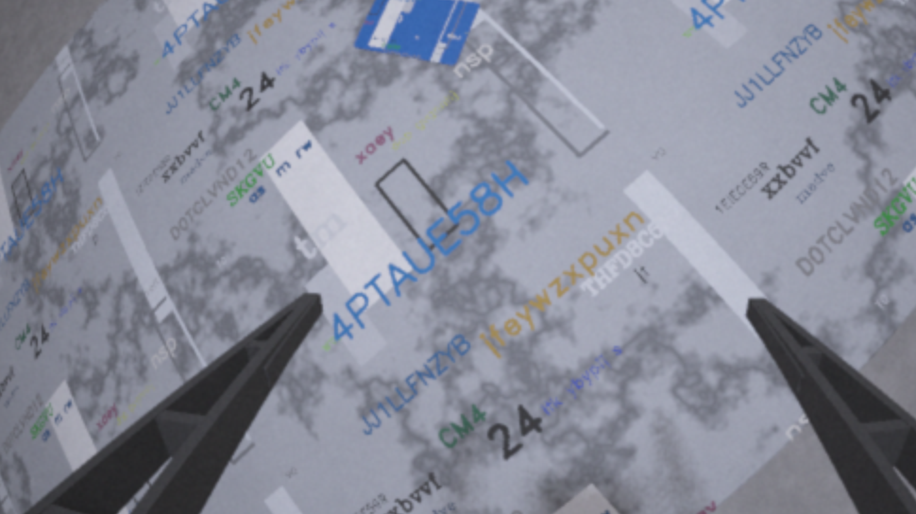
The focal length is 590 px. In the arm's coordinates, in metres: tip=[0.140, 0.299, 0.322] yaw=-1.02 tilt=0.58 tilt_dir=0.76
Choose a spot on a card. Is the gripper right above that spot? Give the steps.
Card: pixel (418, 27)
Going straight down, the gripper lands at: (588, 344)
Error right in the image ~ -0.120 m
Error up in the image ~ 0.225 m
Image right, in the arm's axes = (cos(yaw), sin(yaw)) = (cos(-1.02), sin(-1.02)) = (0.523, -0.852)
Image up, in the arm's axes = (-sin(yaw), cos(yaw)) = (0.852, 0.523)
Move = error right * image right + error up * image up = -0.120 * (0.523, -0.852) + 0.225 * (0.852, 0.523) = (0.129, 0.220) m
Target = tip + move = (0.140, 0.299) + (0.129, 0.220) = (0.269, 0.519) m
Length of the move = sqrt(0.129**2 + 0.220**2) = 0.255 m
Lined up (within 0.02 m)? 0.255 >= 0.02, so no
